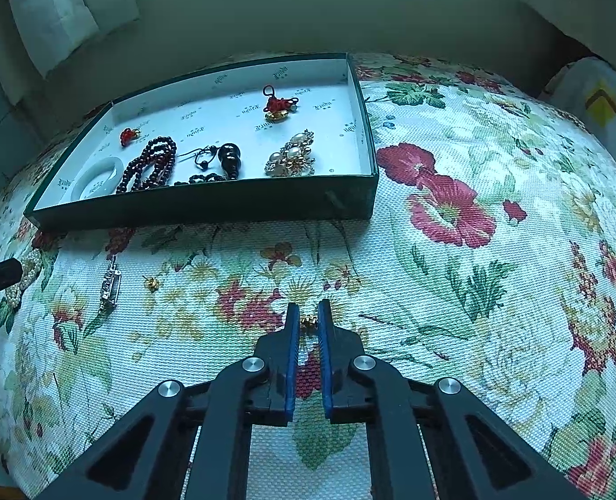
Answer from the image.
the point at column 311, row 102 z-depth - 240 mm
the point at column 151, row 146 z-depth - 207 mm
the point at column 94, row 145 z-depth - 257 mm
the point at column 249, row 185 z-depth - 136 mm
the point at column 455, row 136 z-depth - 200 mm
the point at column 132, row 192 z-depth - 140 mm
